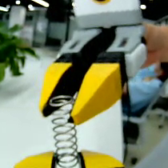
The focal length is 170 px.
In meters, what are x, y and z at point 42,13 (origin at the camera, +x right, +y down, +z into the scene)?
(-1.347, -2.323, 5.119)

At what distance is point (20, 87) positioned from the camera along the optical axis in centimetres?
77.6

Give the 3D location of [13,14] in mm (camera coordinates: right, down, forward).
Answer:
(-2271, -2274, 4851)

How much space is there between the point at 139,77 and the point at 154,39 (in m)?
0.939

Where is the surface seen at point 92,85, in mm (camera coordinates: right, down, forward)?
(5, 1, 107)

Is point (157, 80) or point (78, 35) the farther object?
point (157, 80)

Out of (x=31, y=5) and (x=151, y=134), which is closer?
(x=151, y=134)

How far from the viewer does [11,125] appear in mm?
457

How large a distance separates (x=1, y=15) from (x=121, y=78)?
626.2 cm

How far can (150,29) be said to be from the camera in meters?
0.218

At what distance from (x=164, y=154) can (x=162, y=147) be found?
1.7cm

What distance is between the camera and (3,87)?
728 mm

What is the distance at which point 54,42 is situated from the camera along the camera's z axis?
517.8 cm

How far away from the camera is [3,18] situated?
517.6 centimetres

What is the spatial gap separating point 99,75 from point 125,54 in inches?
1.46

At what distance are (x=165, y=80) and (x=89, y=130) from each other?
0.739 meters

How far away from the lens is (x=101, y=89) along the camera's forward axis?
107 mm

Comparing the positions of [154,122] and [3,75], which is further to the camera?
[154,122]

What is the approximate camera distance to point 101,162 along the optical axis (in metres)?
0.091

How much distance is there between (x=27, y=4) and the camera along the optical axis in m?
5.099

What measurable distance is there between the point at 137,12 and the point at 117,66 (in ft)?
0.289

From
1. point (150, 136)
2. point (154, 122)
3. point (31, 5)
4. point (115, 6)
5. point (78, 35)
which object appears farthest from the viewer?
point (31, 5)

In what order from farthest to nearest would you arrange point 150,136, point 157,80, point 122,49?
point 150,136, point 157,80, point 122,49
